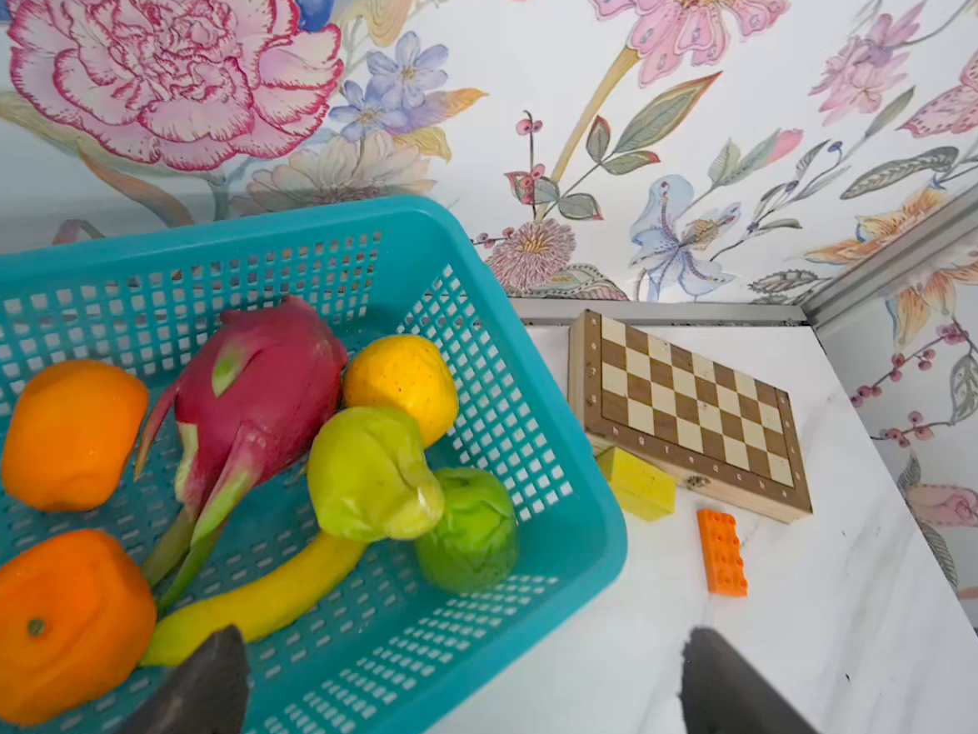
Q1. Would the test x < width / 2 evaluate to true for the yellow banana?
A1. Yes

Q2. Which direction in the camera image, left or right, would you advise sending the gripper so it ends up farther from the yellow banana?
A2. Right

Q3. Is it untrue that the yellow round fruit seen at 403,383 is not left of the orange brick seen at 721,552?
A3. Yes

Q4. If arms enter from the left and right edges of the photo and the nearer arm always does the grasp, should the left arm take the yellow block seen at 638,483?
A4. No

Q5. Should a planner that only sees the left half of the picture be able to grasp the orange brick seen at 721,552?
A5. No

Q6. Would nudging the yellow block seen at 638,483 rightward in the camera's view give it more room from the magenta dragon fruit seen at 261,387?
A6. Yes

